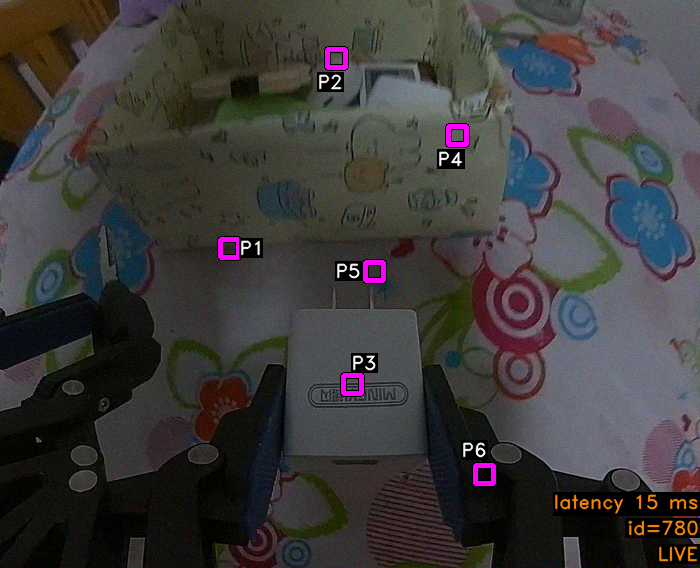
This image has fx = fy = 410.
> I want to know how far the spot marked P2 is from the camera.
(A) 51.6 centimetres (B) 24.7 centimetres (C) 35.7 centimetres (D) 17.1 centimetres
B
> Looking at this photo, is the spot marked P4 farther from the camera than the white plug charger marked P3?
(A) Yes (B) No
A
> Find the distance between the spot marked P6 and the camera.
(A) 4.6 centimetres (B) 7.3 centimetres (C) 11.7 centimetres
B
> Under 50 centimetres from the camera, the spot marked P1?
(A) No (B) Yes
B
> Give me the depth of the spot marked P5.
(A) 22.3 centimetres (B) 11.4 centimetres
A
